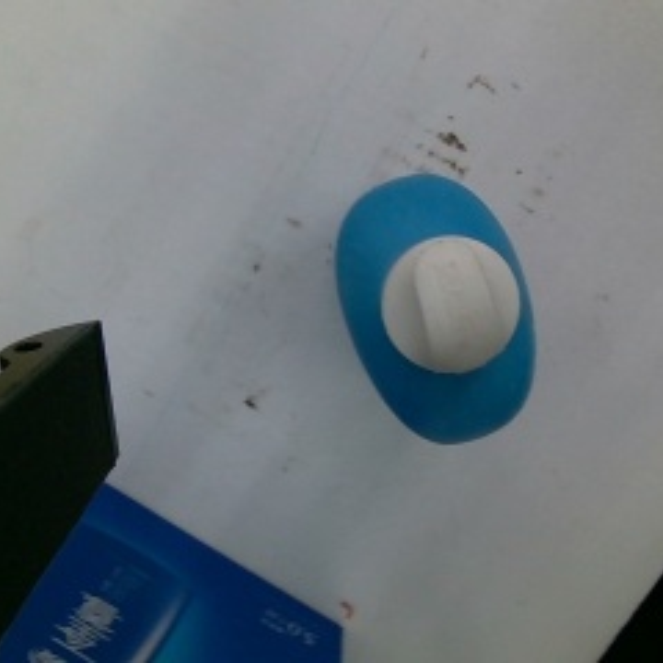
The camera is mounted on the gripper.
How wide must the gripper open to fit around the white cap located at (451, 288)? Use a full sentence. Edge to edge, the white cap located at (451, 288) spans 3.1 centimetres.
